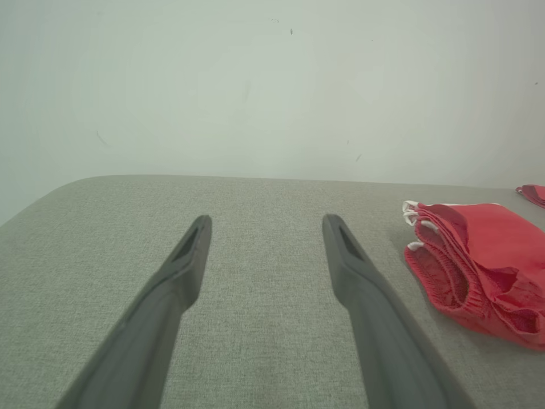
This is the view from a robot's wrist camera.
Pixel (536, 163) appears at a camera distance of 0.708 meters.
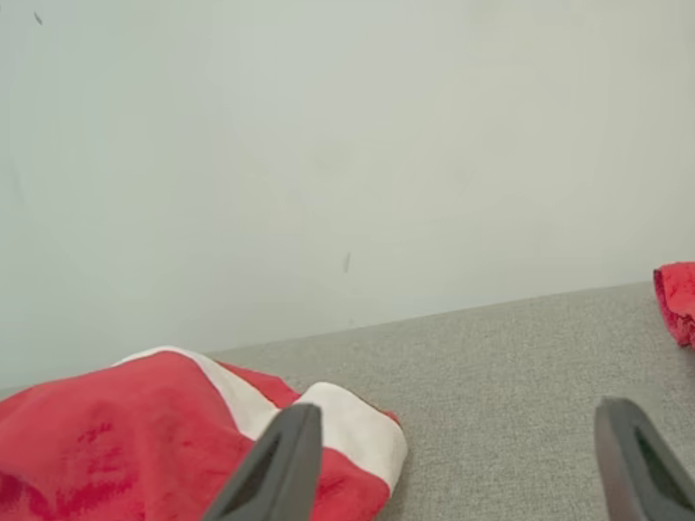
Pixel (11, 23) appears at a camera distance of 0.648 meters.
